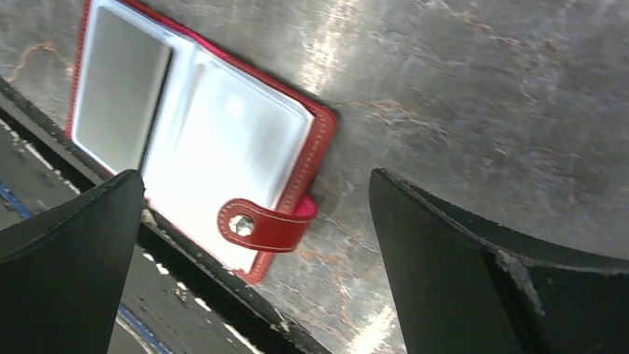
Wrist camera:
How far are the fingers' ends from the card holder at 182,115? -> 66 mm
